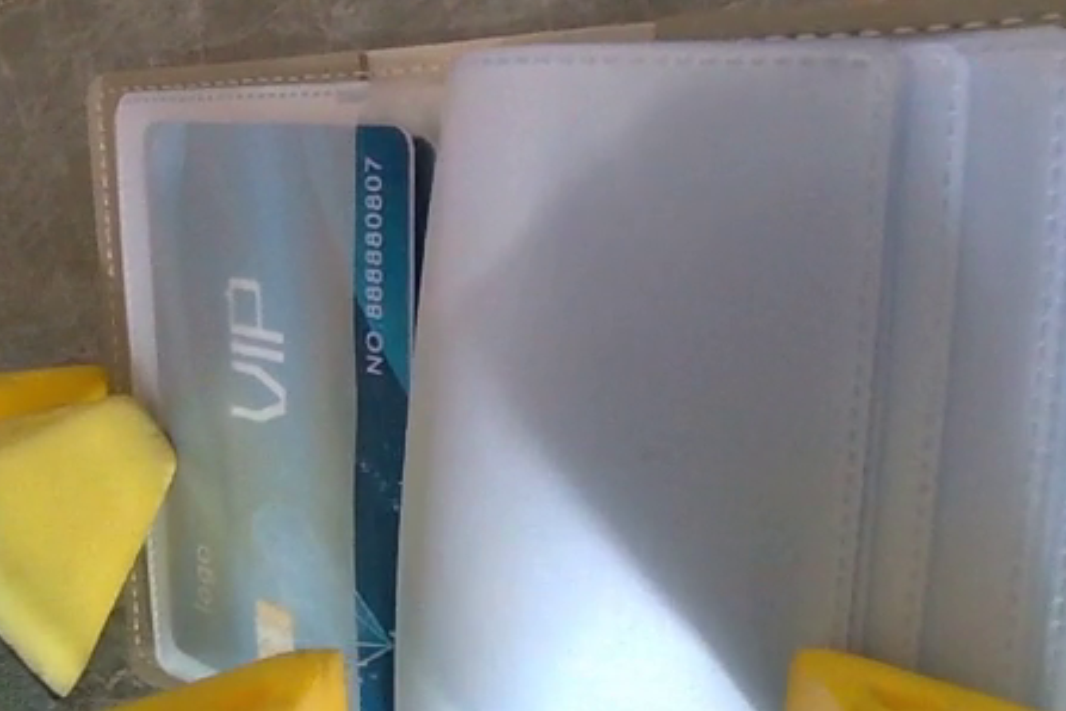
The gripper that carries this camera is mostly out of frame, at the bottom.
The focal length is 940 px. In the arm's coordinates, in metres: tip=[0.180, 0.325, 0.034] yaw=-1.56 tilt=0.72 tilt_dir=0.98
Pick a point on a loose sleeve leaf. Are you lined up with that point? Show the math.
Loose sleeve leaf: pixel (633, 452)
Where the gripper would land if lowered straight down: (590, 684)
Offset right in the image ~ 0.004 m
Offset up in the image ~ 0.024 m
Image right, in the arm's axes = (cos(yaw), sin(yaw)) = (cos(-1.56), sin(-1.56)) = (0.011, -1.000)
Image up, in the arm's axes = (-sin(yaw), cos(yaw)) = (1.000, 0.011)
Move = offset right * image right + offset up * image up = 0.004 * (0.011, -1.000) + 0.024 * (1.000, 0.011) = (0.024, -0.004) m
New position = tip + move = (0.180, 0.325) + (0.024, -0.004) = (0.204, 0.321) m
Distance to move = sqrt(0.024**2 + (-0.004)**2) = 0.024 m
Lined up (within 0.02 m)? 0.024 >= 0.02, so no
